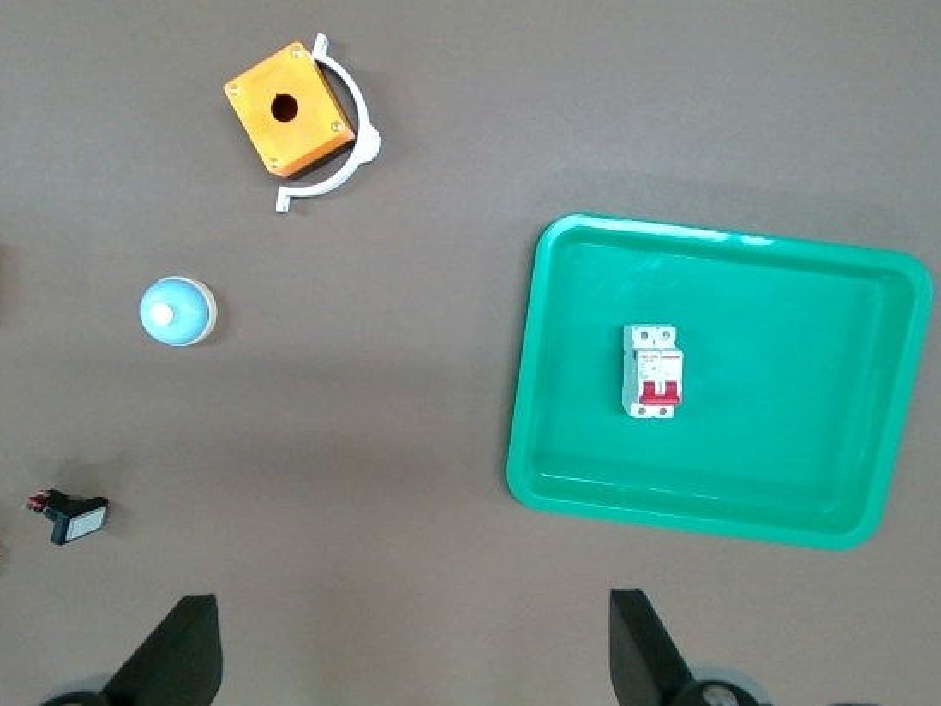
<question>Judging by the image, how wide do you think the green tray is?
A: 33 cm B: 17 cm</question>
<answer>A</answer>
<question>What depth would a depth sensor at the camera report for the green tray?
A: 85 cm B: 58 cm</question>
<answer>B</answer>
